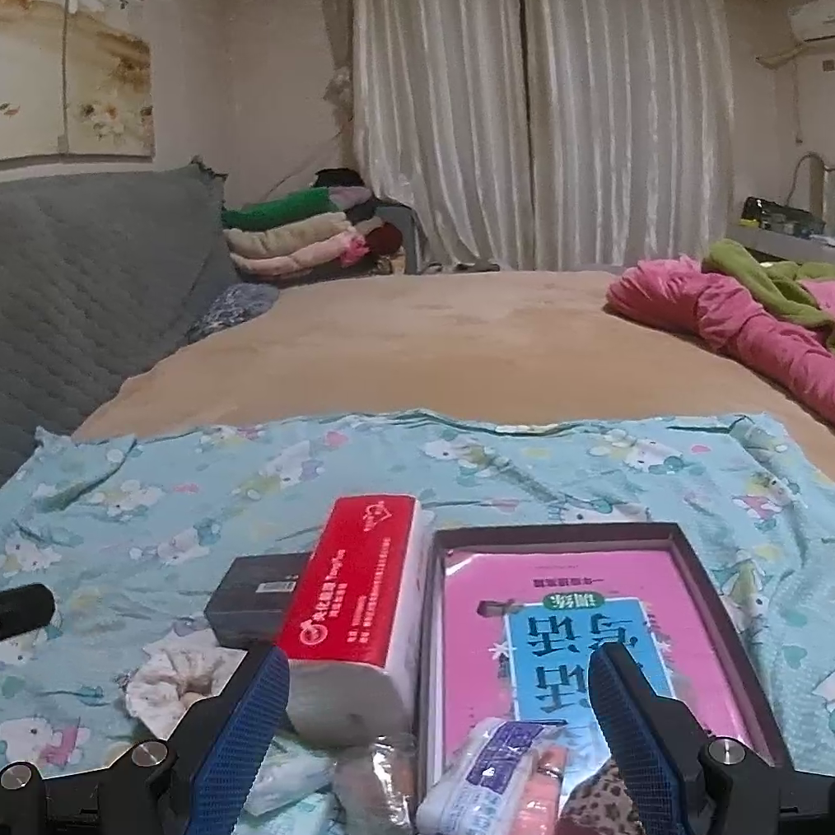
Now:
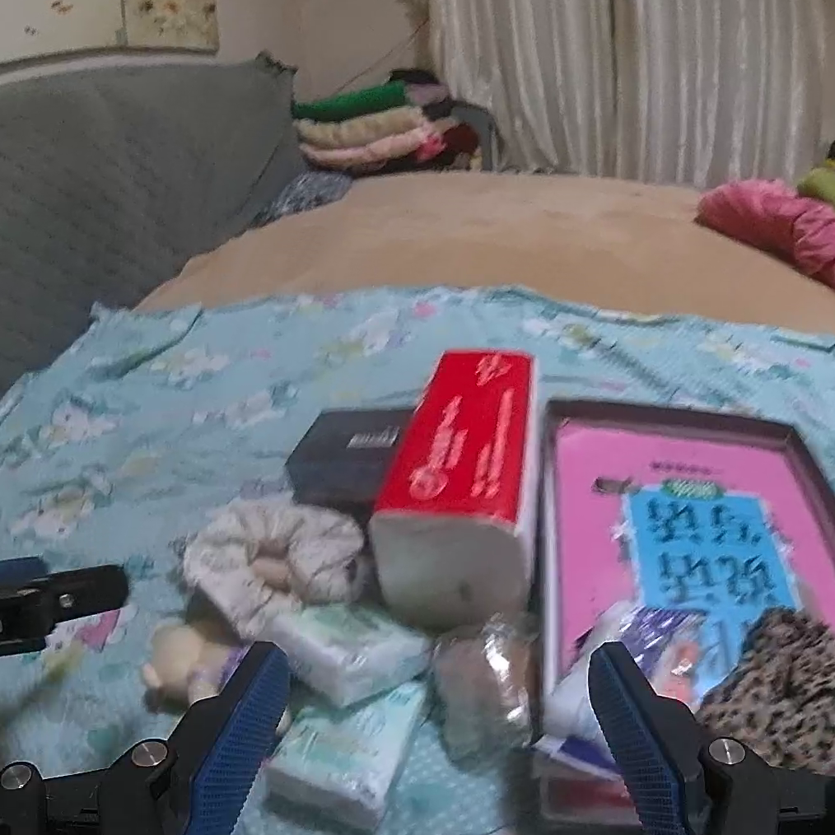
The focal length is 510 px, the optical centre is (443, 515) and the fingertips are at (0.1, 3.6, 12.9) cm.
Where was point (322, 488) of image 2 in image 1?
[237, 630]
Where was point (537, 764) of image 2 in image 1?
out of view
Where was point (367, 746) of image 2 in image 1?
out of view
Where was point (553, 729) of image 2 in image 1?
[423, 830]
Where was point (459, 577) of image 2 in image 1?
[347, 709]
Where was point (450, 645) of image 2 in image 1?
[345, 762]
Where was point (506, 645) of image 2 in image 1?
[389, 761]
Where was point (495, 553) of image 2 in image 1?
[372, 689]
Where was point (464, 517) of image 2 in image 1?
[340, 663]
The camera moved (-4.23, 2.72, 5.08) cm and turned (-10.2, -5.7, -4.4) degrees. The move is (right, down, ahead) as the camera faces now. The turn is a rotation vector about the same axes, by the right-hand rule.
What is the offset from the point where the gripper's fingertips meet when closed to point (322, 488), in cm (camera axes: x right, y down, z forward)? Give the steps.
In image 1: (237, 630)
Lens distortion: too large to triangulate
Depth by eye ≈ 31.4 cm
Right of the camera ≈ -7.6 cm
Down from the camera ≈ -1.7 cm
From the fingertips = (right, down, depth) - fingertips = (-7.6, -1.7, 31.4) - (0.1, 3.6, 12.9) = (-7.7, -5.3, 18.5) cm
Would closing now pinch that exact spot? no
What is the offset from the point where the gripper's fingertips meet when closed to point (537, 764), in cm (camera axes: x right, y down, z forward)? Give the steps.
In image 1: out of view, so can't triangulate
Depth by eye ≈ 18.9 cm
Right of the camera ≈ 3.8 cm
Down from the camera ≈ 10.2 cm
From the fingertips = (right, down, depth) - fingertips = (3.8, 10.2, 18.9) - (0.1, 3.6, 12.9) = (3.7, 6.6, 6.0) cm
Would closing now pinch that exact spot? no
